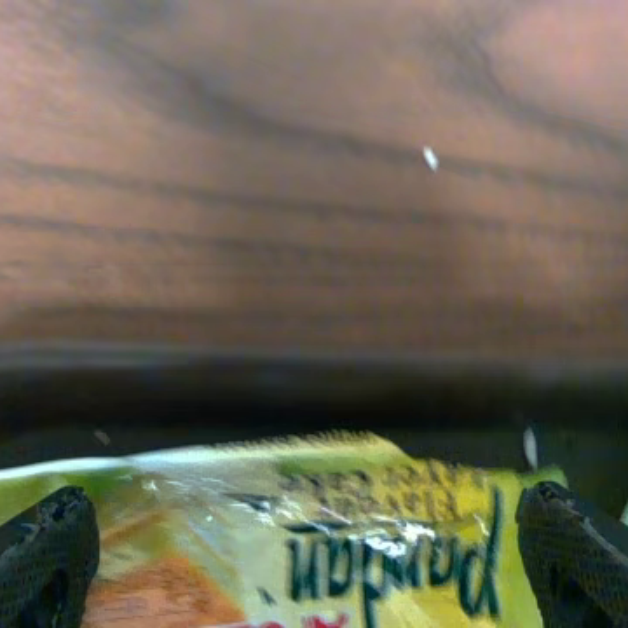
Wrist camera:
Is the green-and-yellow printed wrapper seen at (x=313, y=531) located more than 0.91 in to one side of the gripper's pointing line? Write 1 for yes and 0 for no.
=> 0
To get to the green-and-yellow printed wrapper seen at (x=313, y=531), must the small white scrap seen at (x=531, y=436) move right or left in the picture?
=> left
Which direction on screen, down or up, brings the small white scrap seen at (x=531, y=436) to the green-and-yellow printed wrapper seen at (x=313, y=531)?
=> down
